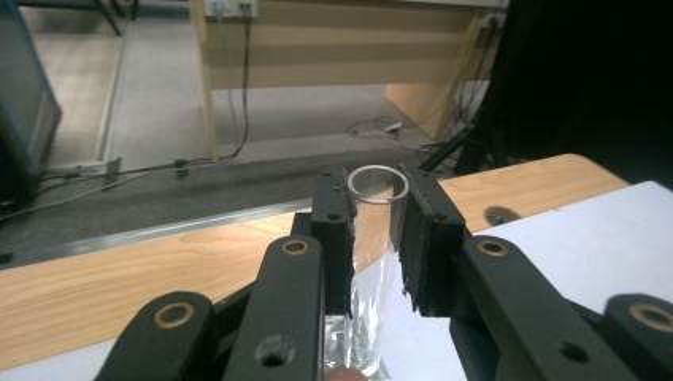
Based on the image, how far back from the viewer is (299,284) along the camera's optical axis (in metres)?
0.062

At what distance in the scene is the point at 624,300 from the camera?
0.060 m

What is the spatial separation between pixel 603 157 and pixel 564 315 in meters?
1.319

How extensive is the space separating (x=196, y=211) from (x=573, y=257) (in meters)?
1.219

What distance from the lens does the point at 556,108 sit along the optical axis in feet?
3.967

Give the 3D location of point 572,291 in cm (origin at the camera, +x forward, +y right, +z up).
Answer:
(29.9, 20.7, -8.8)

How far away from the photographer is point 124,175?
55.05 inches

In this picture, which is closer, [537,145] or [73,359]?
[73,359]

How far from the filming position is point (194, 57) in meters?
2.527

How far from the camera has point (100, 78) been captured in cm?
207.7

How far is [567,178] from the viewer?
483mm

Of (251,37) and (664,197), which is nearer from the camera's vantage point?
(664,197)

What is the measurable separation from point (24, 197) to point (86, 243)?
0.331m

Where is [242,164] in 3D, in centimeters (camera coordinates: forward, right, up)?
(154.8, -42.2, 11.7)

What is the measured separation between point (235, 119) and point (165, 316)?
1814 millimetres

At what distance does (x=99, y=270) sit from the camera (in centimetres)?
28.3

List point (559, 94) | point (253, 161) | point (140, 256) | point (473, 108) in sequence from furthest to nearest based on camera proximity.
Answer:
point (473, 108) → point (253, 161) → point (559, 94) → point (140, 256)
